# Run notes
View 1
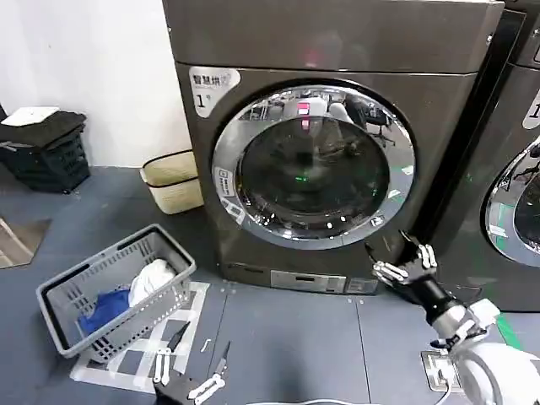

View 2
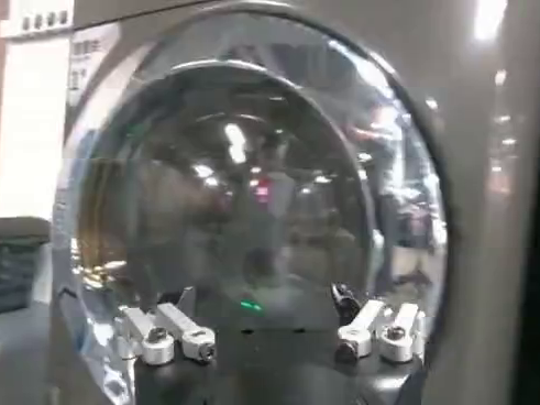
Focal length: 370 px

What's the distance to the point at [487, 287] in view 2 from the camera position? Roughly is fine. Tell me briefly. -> About 0.40 m.
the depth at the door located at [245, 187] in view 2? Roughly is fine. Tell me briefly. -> I'd say 0.49 m.
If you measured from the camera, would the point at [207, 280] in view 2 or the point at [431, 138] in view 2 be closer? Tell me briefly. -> the point at [431, 138] in view 2
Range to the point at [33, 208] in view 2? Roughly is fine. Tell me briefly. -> The camera is 1.86 m from the point at [33, 208] in view 2.
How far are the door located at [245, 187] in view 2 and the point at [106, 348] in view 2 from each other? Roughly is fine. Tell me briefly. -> 0.31 m
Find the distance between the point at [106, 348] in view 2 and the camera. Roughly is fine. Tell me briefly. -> It's roughly 0.52 m from the lens.
